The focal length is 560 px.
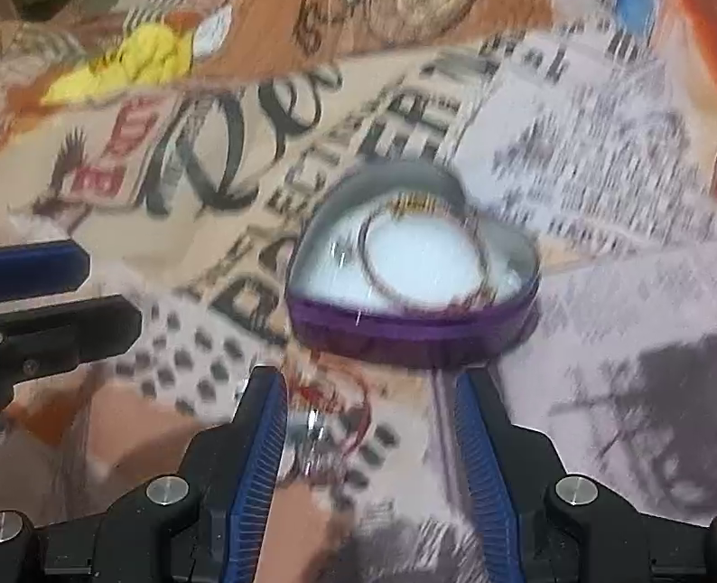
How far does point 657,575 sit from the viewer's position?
6.5cm

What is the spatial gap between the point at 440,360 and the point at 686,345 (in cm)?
10.8

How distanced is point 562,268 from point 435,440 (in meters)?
0.103

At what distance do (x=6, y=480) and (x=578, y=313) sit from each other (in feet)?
0.829

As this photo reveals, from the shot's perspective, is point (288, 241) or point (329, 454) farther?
point (288, 241)

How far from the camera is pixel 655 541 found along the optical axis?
0.232 ft

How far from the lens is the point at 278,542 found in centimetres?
16.5

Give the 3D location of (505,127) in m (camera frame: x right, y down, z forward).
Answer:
(0.086, -0.095, 0.309)

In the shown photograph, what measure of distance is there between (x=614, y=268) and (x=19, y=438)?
0.279m

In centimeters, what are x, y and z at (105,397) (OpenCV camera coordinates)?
(-10.1, 4.4, 20.5)

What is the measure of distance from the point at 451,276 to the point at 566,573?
0.531ft

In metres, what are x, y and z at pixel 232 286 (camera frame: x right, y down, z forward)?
(-0.057, -0.002, 0.249)

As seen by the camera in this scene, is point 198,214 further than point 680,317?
Yes

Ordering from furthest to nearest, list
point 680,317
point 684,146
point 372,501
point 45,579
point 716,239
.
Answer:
point 684,146, point 716,239, point 680,317, point 372,501, point 45,579

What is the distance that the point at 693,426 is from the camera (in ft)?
0.602

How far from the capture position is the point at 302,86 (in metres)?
0.380

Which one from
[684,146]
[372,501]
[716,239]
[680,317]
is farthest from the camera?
[684,146]

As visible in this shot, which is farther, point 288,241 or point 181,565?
point 288,241

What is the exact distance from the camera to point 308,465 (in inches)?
7.40

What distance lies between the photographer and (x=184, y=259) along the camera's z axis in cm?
28.7

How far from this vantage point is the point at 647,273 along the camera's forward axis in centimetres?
23.6

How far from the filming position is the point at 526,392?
20.7 cm

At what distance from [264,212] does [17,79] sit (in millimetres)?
770
